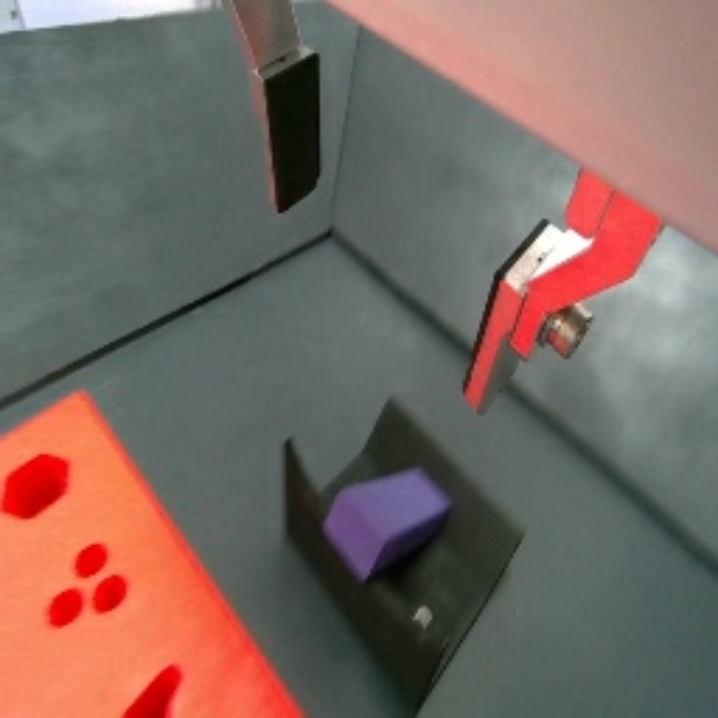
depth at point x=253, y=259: 0.466 m
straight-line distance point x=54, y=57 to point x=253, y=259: 0.211 m
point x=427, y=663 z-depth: 0.217 m
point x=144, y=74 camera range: 0.411 m
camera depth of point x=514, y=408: 0.400 m
